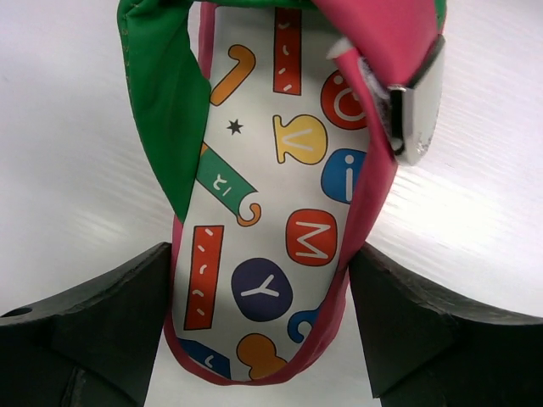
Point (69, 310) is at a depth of 7.5 centimeters.
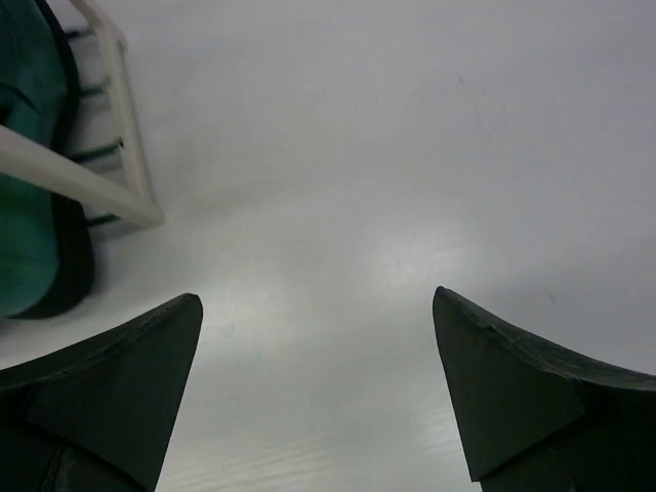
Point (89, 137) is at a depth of 34.4 centimeters.
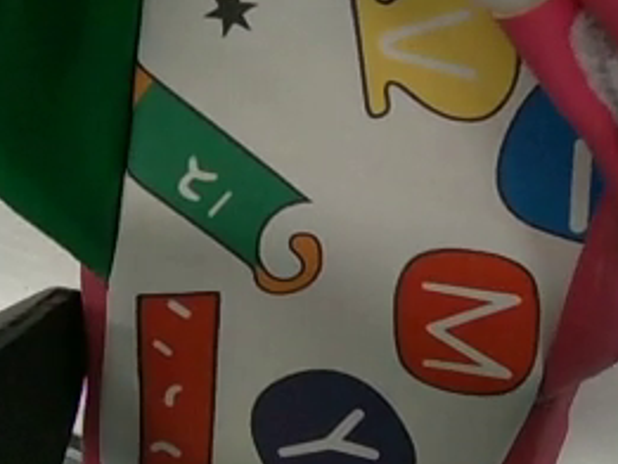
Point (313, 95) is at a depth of 12.2 centimeters.
